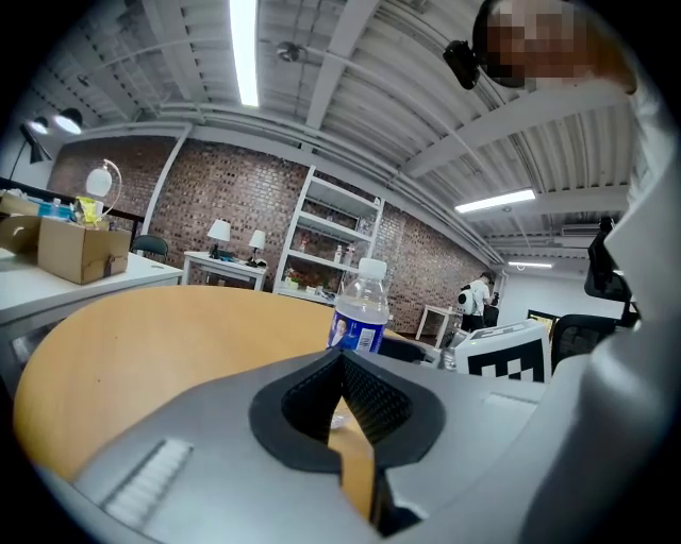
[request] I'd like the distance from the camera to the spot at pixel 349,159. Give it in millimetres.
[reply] The camera is 2035 mm from the spot at pixel 349,159.
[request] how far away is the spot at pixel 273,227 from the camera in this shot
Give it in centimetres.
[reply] The camera is 207.7 cm from the spot at pixel 273,227.
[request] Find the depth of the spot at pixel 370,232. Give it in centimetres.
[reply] I'd estimate 192.3 cm.
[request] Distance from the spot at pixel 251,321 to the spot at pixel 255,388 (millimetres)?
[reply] approx 449 mm
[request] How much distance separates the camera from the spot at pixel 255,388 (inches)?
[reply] Close to 2.8 in.
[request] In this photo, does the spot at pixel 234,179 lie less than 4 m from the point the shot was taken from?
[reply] yes
